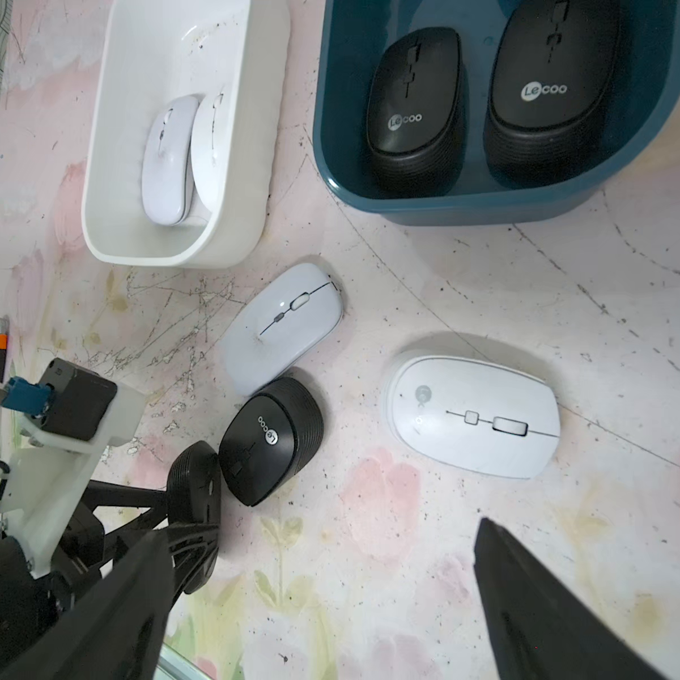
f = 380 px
<question>On which side of the gripper does the rounder white mouse near (210, 145) appear in the picture, right or left? Answer in JSON.</question>
<answer>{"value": "left"}</answer>
<question>Straight-line distance from the fingertips of the gripper to the slim white mouse near (293, 313): greater than 10 cm? Answer in JSON.</question>
<answer>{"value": true}</answer>
<question>Which vertical direction, in this photo, should the gripper move to put distance between itself and the rounder white mouse near (210, 145)? Answer in JSON.</question>
<answer>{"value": "down"}</answer>
